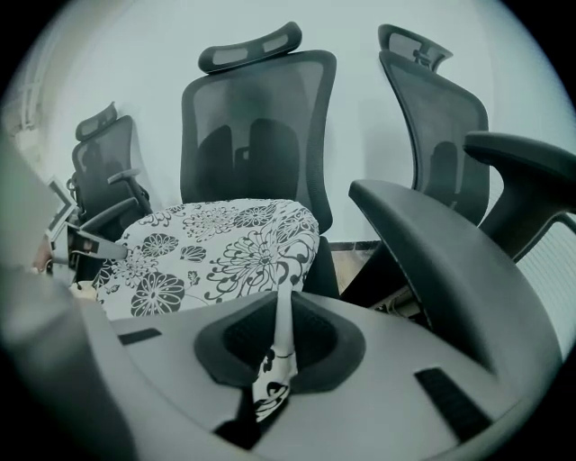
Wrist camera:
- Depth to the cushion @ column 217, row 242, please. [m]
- 0.206 metres
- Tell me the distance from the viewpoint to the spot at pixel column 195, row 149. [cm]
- 32.6 centimetres
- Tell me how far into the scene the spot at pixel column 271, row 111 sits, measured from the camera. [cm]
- 27.1 centimetres
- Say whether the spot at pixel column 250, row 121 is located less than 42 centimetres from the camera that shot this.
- yes
